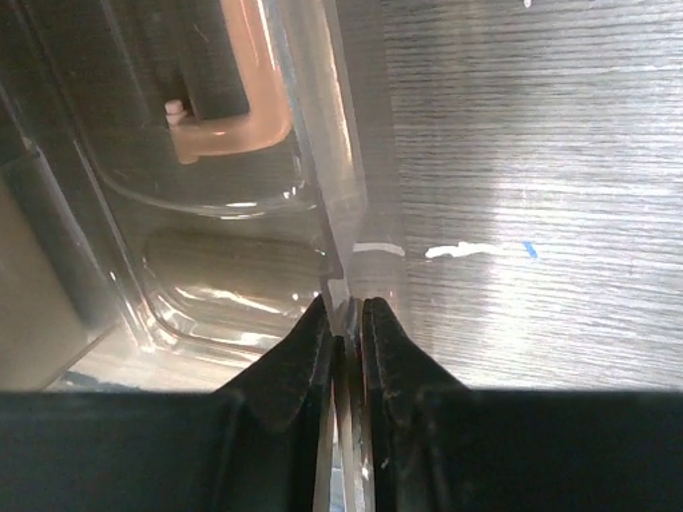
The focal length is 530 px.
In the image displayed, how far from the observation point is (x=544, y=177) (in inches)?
6.88

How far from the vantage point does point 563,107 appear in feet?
0.525

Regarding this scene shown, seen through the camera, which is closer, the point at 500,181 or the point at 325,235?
the point at 500,181

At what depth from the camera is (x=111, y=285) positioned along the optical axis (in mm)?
311

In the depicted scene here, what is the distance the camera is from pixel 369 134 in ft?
0.630

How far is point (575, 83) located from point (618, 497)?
15.2 centimetres

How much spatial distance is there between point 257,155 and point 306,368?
139mm

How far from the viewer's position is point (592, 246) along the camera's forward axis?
182mm

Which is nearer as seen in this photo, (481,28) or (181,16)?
(481,28)

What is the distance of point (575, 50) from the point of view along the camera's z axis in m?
0.150

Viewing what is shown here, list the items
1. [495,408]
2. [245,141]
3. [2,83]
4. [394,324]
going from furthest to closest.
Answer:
1. [2,83]
2. [245,141]
3. [394,324]
4. [495,408]

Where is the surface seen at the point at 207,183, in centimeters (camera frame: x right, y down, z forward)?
(-5.9, -3.2, 23.4)

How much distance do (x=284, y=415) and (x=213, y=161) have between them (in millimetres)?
176

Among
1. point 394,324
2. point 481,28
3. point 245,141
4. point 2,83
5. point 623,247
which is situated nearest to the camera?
point 394,324

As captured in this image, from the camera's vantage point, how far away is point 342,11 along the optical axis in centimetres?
17.0

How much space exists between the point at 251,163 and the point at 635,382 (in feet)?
0.588

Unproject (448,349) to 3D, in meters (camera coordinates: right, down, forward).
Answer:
(0.049, 0.042, 0.238)

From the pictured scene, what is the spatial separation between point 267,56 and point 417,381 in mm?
140

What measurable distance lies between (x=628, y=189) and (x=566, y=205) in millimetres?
20

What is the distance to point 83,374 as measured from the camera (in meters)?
0.375

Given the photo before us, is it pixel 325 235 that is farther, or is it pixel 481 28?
pixel 325 235

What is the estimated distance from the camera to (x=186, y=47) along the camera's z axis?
0.650ft

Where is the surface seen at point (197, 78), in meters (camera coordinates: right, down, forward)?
(-0.056, -0.069, 0.204)
